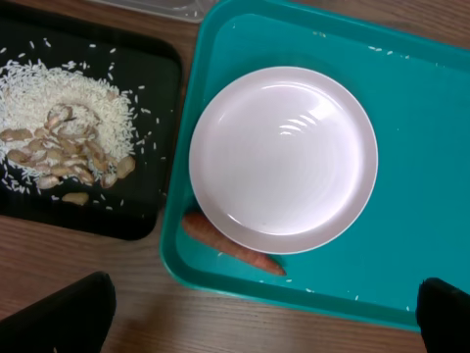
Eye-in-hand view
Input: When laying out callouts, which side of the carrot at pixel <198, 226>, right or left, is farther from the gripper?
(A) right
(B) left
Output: (B) left
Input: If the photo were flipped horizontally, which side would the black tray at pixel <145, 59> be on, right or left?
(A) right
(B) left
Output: (A) right
